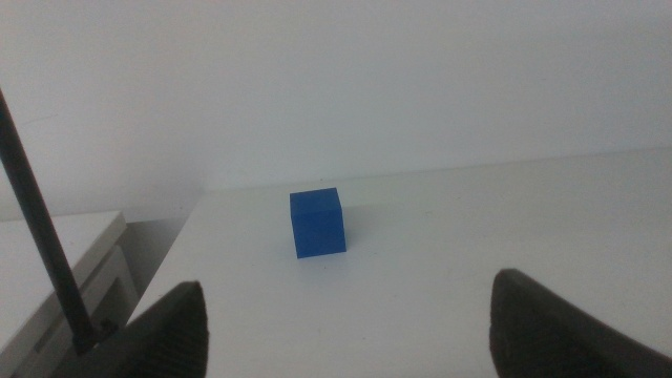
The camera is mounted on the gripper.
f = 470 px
The straight-line distance between the gripper tips and the blue cube is 369 millimetres.
